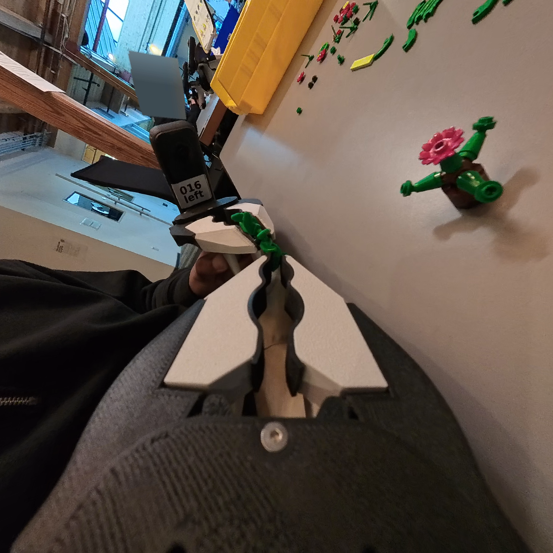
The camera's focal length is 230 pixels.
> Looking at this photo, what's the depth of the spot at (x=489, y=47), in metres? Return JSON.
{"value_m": 0.13}
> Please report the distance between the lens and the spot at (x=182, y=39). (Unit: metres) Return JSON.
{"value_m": 4.77}
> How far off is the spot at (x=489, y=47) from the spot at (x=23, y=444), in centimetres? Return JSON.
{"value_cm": 40}
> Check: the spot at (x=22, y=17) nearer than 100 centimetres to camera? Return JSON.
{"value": false}
